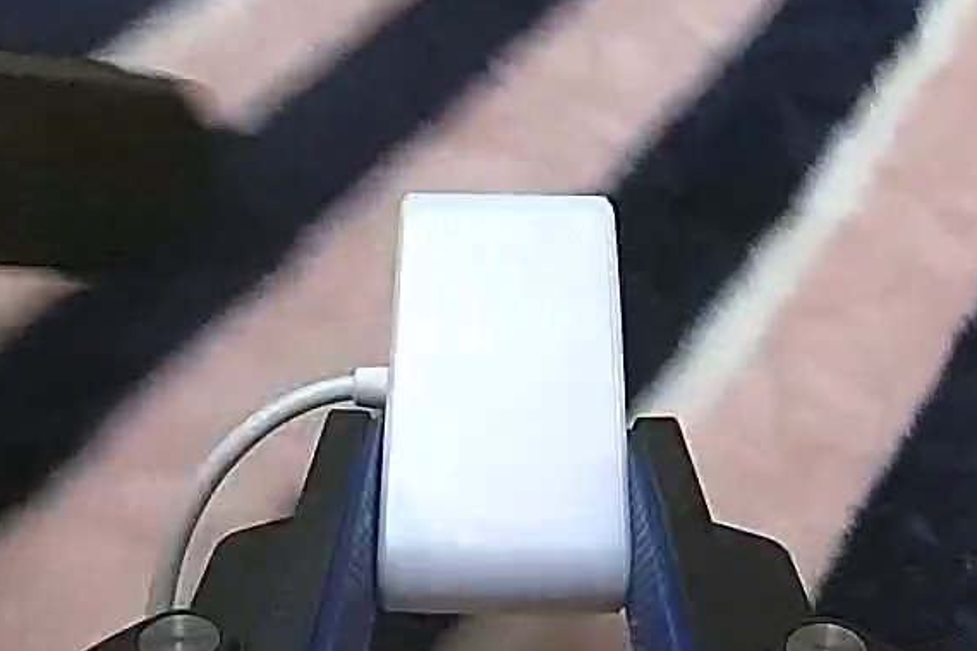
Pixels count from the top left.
1. Tell me the width of the white power bank at pixel x=509, y=390 in the real world.
2.6 cm
